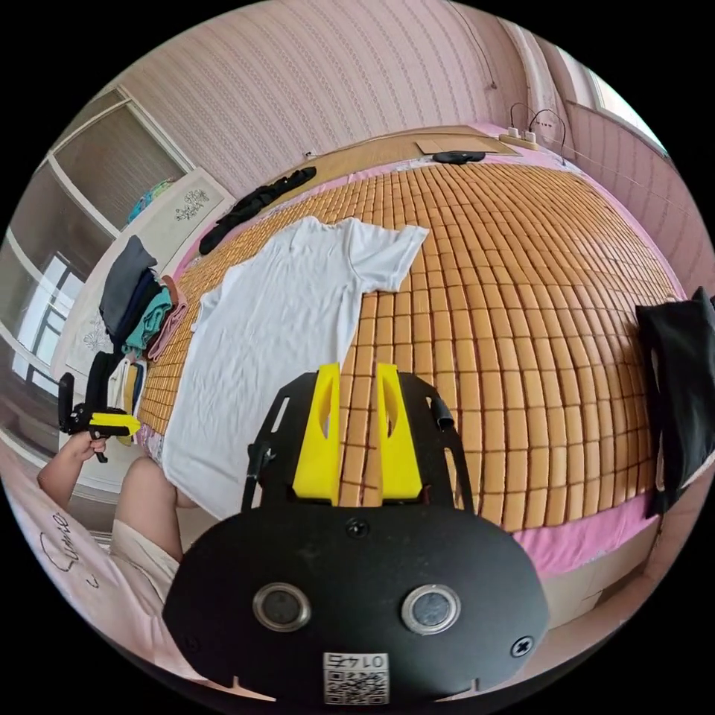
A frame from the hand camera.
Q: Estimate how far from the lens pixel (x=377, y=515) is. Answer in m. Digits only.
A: 0.047
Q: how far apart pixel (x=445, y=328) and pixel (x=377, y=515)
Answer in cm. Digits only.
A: 21.6
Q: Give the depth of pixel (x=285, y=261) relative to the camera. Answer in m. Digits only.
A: 0.418
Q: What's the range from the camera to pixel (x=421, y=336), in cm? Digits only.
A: 23.1
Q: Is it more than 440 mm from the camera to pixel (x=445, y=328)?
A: nope
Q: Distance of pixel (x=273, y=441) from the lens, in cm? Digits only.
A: 7.3
